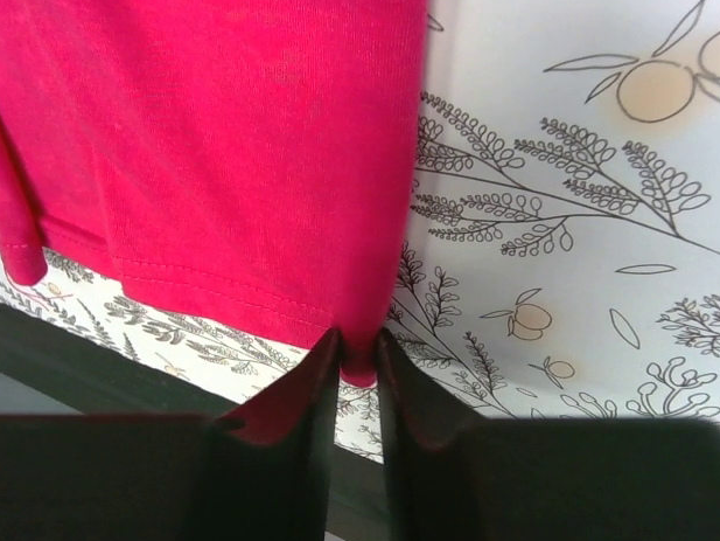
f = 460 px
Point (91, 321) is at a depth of 24.1 cm.
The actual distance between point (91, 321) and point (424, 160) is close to 21.3 cm.
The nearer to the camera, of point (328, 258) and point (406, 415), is point (406, 415).
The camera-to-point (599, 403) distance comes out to 12.9 cm.
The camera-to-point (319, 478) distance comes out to 7.7 cm.
